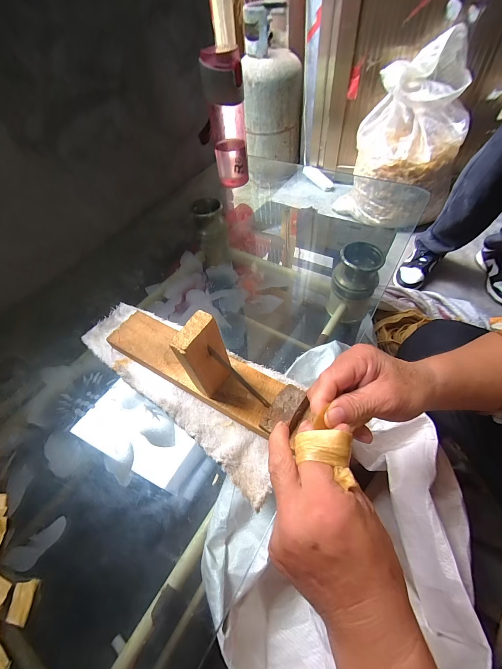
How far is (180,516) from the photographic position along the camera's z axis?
276 millimetres

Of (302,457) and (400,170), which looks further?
(400,170)

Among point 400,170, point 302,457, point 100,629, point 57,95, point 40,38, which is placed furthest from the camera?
point 400,170

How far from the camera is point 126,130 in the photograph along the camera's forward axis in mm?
510

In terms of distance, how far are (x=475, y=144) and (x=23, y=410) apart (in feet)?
6.115

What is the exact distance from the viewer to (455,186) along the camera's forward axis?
86.0 centimetres

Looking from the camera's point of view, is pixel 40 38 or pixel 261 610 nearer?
pixel 261 610

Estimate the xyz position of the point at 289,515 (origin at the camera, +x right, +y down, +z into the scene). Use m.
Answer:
(0.024, 0.113, 0.182)

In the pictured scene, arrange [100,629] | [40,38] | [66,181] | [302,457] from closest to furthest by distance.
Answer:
[302,457]
[40,38]
[66,181]
[100,629]

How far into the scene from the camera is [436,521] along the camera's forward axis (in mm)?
317

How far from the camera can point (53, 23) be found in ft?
1.237

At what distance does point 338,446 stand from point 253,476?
12.0 centimetres

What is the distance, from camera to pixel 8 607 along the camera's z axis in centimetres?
24.4

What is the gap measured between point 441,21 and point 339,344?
1516mm

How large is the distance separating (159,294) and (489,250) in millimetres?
1170

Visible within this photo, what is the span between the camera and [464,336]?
38.4cm

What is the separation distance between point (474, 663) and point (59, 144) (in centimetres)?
77.7

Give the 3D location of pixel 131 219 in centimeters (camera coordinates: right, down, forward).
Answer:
(-23.7, -22.8, 57.7)

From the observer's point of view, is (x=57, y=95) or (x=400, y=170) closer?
(x=57, y=95)

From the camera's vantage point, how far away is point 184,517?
0.277 meters

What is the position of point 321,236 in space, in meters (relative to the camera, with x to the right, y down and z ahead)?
(0.165, -0.231, 0.683)

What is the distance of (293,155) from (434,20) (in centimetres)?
72.1

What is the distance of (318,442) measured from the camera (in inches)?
8.32
